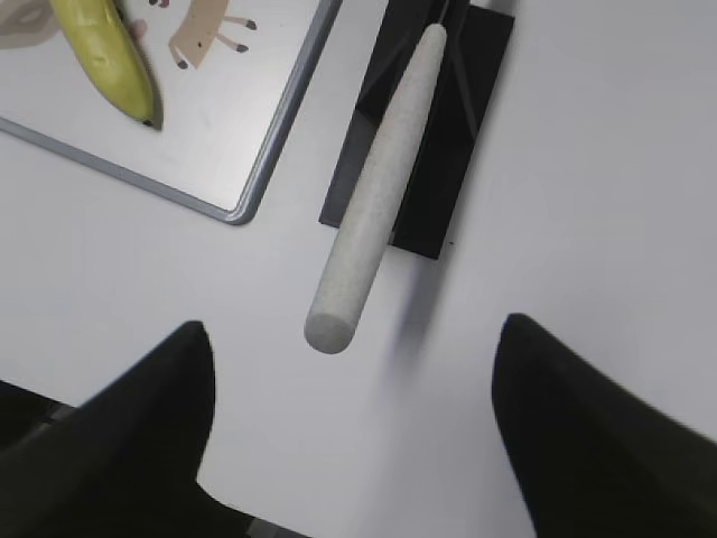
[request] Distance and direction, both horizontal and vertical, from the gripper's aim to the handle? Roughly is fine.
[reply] To face the handle head-on, the hand should translate 7 mm right and 1 mm up.
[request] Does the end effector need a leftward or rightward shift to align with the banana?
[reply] In this image, the banana sits on the gripper's left.
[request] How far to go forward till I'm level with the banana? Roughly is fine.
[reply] To be level with the banana, the gripper must still advance 245 mm.
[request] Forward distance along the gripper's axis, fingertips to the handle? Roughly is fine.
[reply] Along the tool axis, the handle sits beyond the tool tip by 86 mm.
